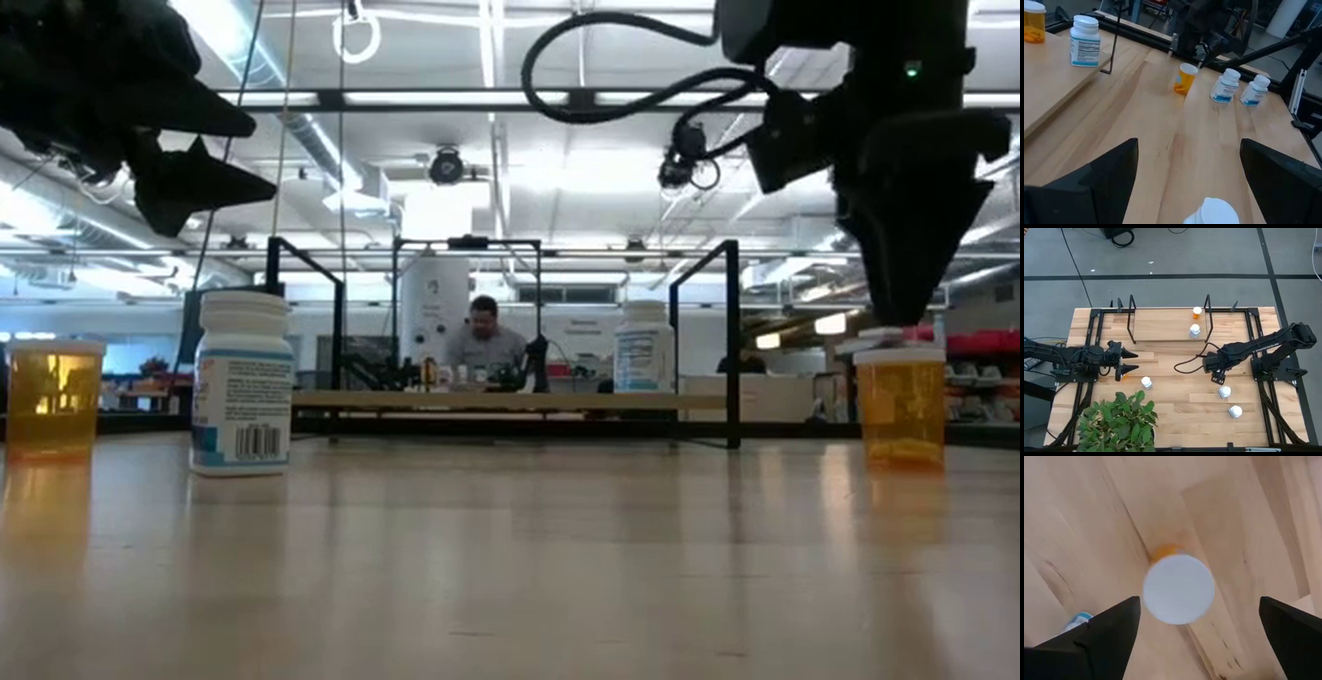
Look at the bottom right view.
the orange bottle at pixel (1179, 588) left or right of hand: left
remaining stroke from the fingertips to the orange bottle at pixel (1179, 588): 2.0 cm
